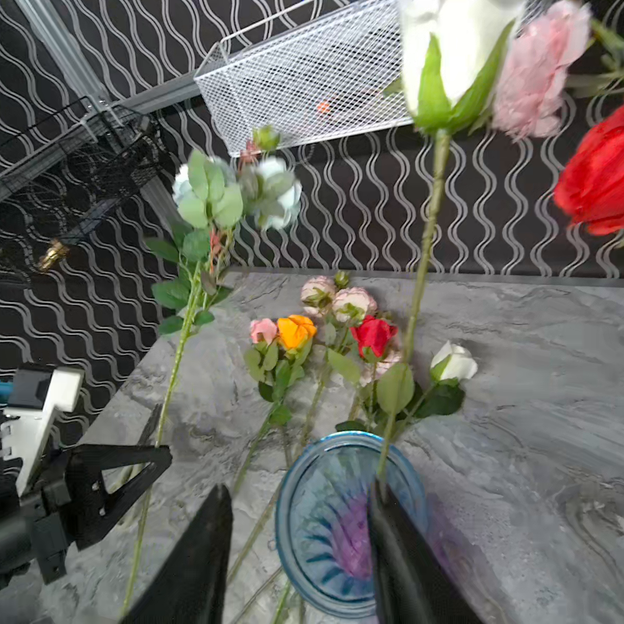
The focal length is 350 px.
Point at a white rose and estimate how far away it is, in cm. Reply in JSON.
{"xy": [460, 367], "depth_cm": 46.4}
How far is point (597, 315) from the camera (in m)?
0.477
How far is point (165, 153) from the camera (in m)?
0.773
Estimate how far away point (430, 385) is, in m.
0.487
